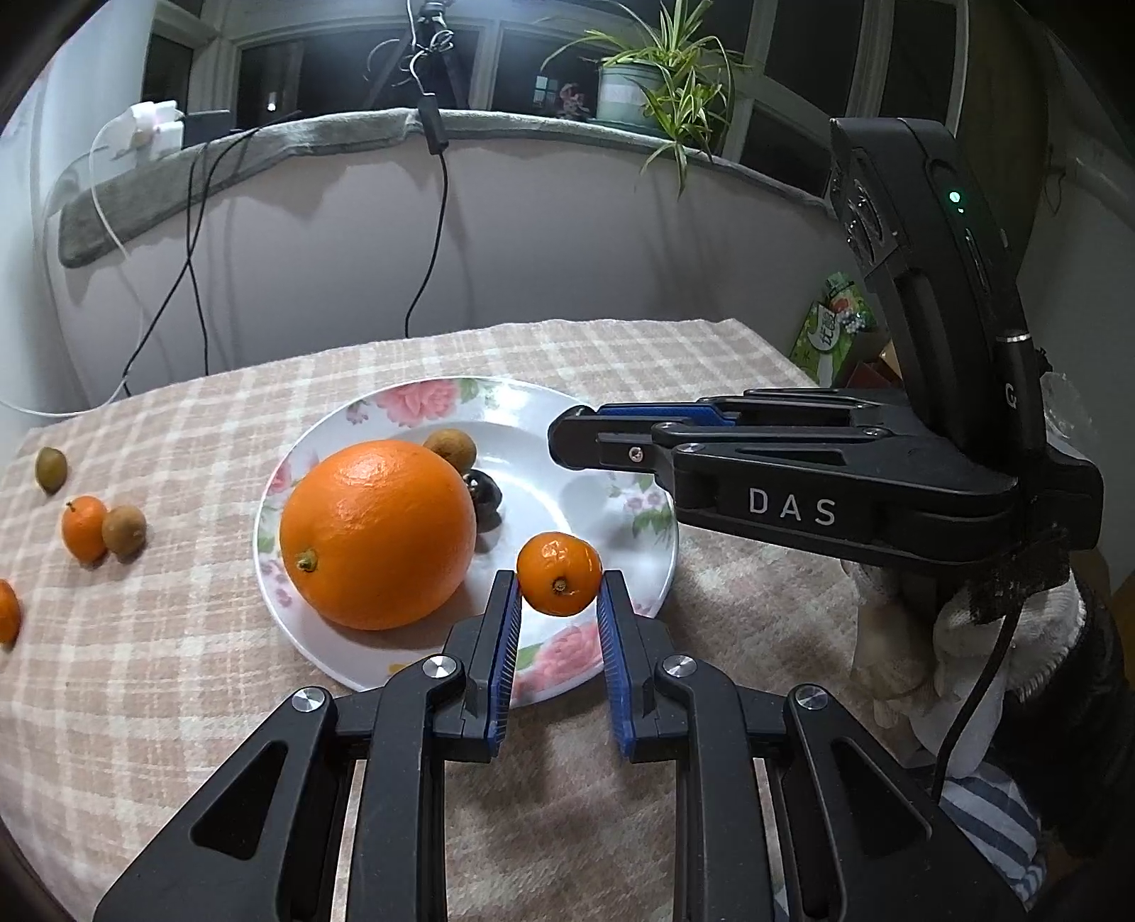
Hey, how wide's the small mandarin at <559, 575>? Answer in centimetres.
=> Something like 2.3 centimetres.
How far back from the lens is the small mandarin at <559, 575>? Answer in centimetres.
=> The depth is 11.1 centimetres.
